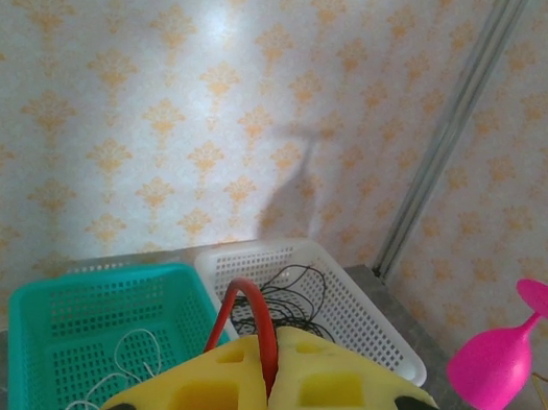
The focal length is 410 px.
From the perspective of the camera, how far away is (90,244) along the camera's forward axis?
2.074 feet

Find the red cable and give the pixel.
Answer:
[242,285]

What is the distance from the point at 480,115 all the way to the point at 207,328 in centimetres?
62.6

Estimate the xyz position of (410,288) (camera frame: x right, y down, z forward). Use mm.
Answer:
(318, 194, 955)

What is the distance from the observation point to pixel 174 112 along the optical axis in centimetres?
57.0

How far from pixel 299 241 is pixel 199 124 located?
332mm

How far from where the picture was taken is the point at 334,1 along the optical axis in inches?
22.80

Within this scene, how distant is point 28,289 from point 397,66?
0.666 meters

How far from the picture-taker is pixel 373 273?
970 mm

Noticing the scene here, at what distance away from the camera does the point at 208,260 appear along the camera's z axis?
2.355 ft

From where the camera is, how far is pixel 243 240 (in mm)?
774

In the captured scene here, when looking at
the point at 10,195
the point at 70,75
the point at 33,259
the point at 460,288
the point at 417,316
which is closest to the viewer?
the point at 70,75

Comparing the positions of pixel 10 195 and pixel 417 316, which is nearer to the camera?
pixel 10 195

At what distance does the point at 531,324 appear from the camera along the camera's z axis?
49.1cm

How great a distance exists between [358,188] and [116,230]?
0.466 m

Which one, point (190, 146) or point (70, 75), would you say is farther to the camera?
point (190, 146)

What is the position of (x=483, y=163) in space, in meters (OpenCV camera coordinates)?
(0.398, -0.080, 0.777)

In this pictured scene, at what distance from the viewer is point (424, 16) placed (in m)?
0.660
